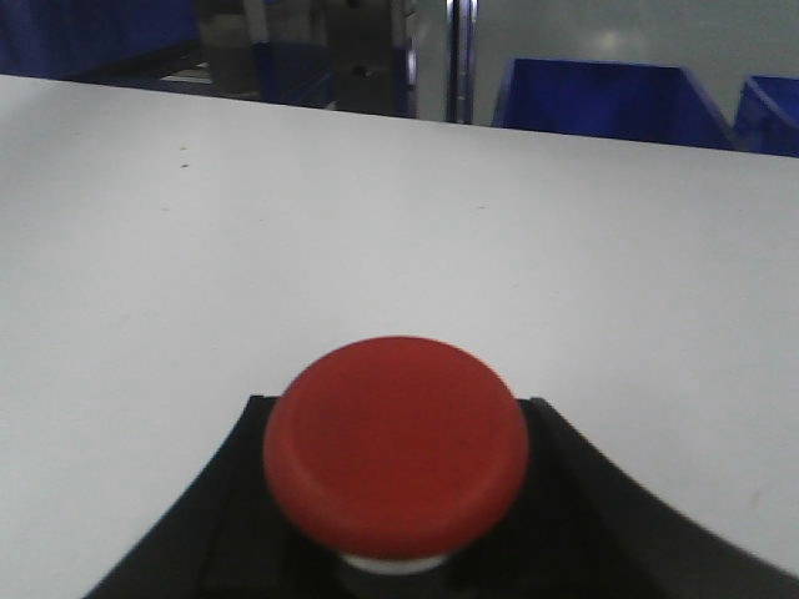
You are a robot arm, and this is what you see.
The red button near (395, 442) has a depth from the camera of 90 millimetres.
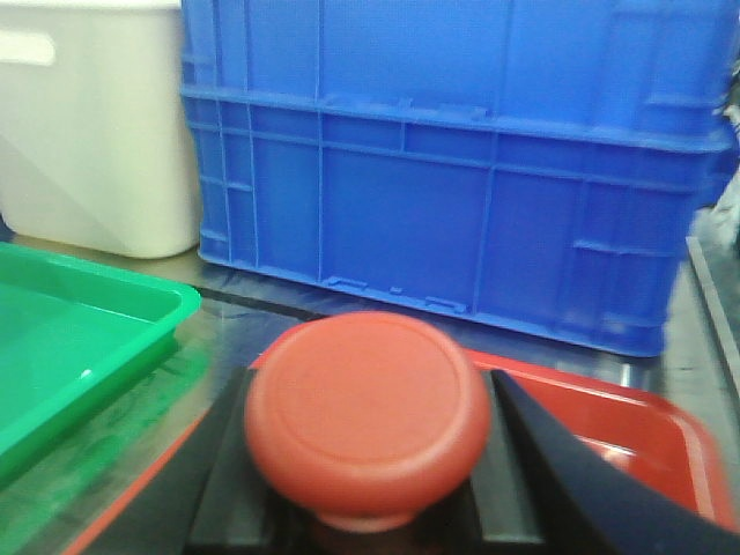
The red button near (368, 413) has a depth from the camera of 87 millimetres.
